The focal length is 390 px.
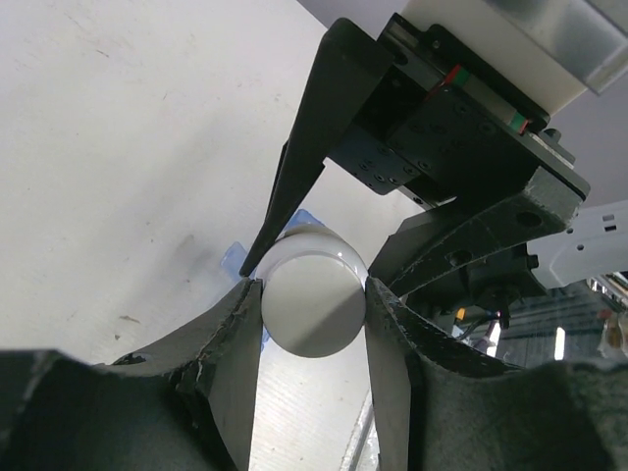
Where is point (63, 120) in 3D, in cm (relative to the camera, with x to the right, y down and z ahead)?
(-22.3, -10.6, 33.8)

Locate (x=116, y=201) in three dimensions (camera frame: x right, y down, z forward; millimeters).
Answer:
(-175, -33, 337)

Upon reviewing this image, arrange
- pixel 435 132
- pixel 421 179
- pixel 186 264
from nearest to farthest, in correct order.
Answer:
pixel 435 132 → pixel 421 179 → pixel 186 264

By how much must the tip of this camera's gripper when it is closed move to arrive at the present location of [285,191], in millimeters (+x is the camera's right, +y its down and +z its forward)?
(-12, -38, 10)

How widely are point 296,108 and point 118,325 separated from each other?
320 mm

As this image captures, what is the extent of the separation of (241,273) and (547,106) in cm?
14.3

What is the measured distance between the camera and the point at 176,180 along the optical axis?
1.217 feet

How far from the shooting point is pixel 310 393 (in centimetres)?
36.5

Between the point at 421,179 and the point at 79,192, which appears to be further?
the point at 79,192

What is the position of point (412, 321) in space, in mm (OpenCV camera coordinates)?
(25, 21, 97)

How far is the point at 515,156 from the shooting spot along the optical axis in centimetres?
12.7

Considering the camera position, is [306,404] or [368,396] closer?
[306,404]

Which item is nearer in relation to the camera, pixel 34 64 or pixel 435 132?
pixel 435 132

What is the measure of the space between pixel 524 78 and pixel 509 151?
23 mm

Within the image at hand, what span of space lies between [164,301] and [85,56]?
0.825 ft

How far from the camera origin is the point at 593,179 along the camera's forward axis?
2.018 ft

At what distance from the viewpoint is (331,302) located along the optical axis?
0.140 metres

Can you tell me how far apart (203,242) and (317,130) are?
25.1cm

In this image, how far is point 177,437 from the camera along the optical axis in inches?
2.48

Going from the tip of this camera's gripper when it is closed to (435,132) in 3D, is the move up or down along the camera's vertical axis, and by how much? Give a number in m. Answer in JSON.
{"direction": "up", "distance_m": 0.057}

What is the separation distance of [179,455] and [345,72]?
10.9 centimetres

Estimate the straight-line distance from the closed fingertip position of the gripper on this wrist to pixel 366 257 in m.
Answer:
0.309

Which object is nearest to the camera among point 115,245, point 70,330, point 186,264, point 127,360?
point 127,360

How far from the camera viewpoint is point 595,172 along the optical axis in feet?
1.994

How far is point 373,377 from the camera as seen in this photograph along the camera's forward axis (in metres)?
0.125

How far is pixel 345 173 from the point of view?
48.4cm

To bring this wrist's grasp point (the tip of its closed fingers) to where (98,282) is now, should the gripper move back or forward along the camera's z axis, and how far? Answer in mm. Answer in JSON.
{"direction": "forward", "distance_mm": 160}
